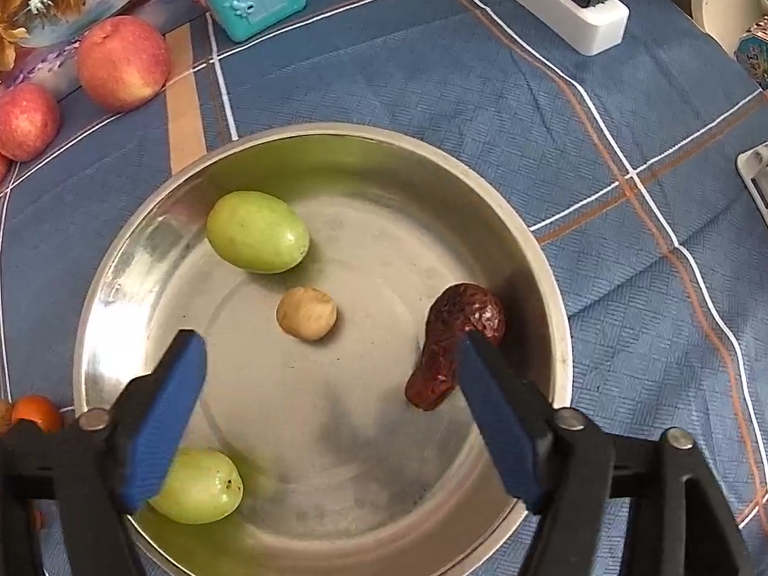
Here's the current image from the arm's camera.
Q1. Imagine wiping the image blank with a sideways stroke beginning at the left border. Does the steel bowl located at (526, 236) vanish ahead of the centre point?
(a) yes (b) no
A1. (b) no

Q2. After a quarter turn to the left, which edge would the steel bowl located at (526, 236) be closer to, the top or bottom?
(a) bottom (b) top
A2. (b) top

